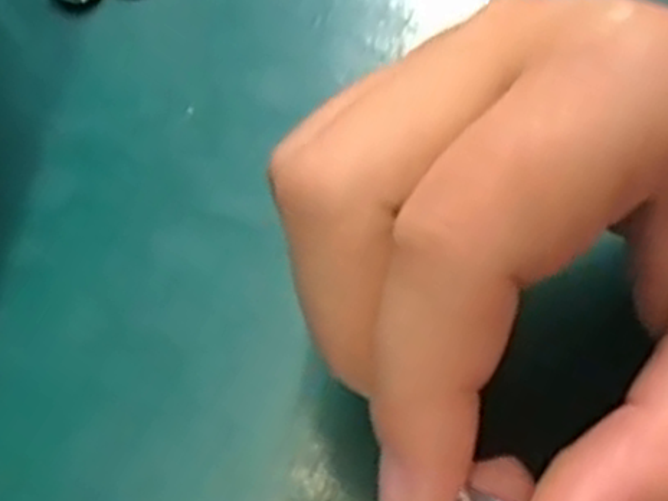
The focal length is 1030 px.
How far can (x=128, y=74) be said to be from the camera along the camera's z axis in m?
0.26

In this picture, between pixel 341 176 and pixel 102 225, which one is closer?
pixel 341 176

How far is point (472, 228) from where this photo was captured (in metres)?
0.14

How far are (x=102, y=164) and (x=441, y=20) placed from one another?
9.5 cm

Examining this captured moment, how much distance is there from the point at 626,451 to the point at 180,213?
0.428 ft

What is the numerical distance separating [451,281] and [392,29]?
0.15 metres

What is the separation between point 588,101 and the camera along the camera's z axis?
139mm

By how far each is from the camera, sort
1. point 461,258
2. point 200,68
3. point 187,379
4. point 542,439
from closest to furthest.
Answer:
point 461,258 < point 542,439 < point 187,379 < point 200,68

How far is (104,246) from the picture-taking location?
0.24 metres

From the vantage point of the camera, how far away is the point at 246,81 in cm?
26.1

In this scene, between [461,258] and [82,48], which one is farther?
[82,48]

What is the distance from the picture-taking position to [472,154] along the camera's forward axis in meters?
0.14

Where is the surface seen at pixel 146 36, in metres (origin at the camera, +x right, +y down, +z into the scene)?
(-0.049, -0.056, 0.265)

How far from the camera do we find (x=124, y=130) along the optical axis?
25.5 cm

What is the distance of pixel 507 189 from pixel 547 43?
2.4cm

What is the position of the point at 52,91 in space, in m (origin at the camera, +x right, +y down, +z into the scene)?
(-0.072, -0.041, 0.260)

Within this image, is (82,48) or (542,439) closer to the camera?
(542,439)

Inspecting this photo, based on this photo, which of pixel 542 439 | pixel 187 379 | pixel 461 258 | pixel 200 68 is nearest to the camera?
pixel 461 258

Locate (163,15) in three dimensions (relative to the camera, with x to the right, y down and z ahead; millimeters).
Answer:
(-45, -62, 269)

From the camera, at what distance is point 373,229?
0.15 meters

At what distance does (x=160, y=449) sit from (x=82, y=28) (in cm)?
11.3

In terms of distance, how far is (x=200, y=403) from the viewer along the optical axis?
0.23 metres
